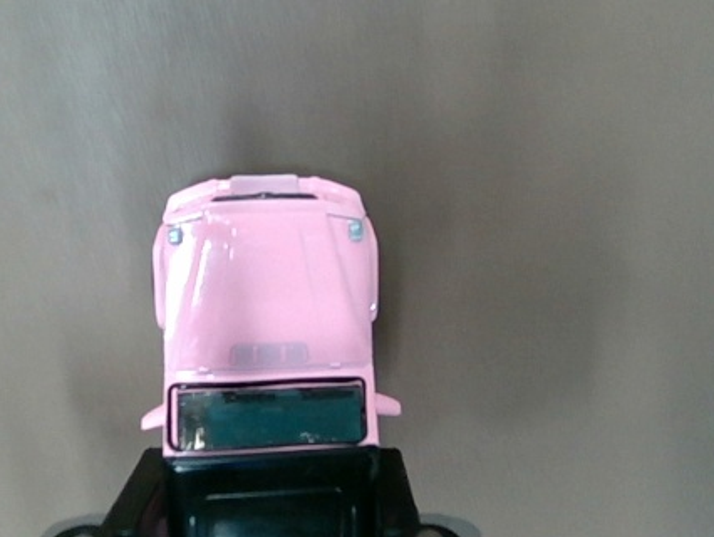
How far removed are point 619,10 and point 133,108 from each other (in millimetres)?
120

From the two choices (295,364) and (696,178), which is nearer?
(295,364)

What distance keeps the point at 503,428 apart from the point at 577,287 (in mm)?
44

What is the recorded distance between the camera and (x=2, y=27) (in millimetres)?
142

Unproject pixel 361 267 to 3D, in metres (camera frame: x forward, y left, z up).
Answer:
(0.137, -0.001, 0.000)

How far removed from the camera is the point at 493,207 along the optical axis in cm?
16.8

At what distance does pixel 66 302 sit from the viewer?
0.161 m

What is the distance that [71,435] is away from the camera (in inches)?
6.71

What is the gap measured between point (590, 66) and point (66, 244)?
0.449 feet

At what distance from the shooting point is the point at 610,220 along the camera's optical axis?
172 mm

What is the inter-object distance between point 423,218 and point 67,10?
0.099 metres

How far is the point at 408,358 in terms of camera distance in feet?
0.578

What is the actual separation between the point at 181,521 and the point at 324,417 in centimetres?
3.4

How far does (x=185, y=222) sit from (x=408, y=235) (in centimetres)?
6.1

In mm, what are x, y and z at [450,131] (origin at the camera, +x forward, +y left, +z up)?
(161, -23, 34)

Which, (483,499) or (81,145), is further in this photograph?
(483,499)

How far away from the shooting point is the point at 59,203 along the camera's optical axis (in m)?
0.154

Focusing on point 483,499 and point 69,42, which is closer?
point 69,42

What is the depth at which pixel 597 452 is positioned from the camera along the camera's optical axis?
0.625ft

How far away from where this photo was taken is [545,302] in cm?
17.7

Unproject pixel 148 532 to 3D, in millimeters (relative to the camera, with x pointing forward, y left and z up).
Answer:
(133, 43, -54)
